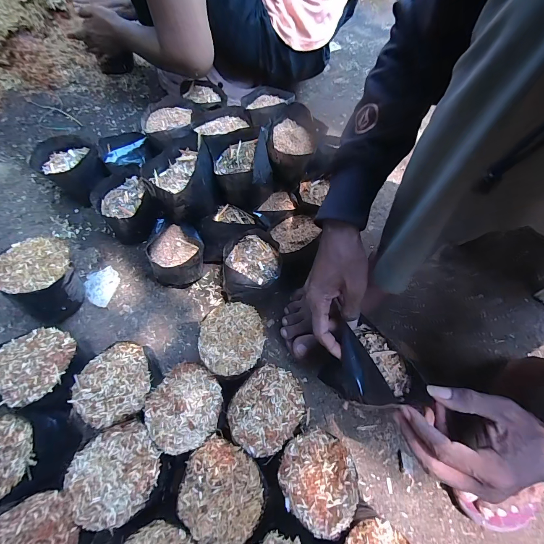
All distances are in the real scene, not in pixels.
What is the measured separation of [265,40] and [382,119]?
0.42 metres

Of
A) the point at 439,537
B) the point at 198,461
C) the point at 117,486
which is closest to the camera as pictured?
the point at 117,486

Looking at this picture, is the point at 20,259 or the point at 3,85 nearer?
the point at 20,259

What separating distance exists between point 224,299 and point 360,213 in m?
0.28

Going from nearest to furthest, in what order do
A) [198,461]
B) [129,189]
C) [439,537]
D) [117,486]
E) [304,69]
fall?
[117,486], [198,461], [439,537], [129,189], [304,69]

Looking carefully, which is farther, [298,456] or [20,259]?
[20,259]

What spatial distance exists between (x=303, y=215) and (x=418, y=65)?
0.27 metres

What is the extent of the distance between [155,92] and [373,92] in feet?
2.15

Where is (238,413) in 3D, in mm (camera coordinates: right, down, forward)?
(-41, 170, 360)

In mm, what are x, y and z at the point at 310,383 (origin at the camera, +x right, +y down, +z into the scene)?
(62, 179, 480)

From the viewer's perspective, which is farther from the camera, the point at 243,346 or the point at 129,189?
the point at 129,189

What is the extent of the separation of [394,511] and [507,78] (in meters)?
0.50

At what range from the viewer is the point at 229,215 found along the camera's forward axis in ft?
1.66

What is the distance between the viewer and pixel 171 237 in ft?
1.59

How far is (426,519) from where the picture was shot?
16.35 inches

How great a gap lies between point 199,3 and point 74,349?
562 millimetres

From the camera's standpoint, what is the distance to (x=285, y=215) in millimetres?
512

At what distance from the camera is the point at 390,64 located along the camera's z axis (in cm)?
30.6

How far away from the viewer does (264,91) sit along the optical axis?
0.65m

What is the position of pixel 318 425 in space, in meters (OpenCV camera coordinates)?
(0.071, 0.233, 0.457)

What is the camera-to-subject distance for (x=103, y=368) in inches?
14.54

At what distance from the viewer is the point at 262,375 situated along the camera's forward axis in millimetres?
379

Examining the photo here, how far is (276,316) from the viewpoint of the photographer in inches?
20.38
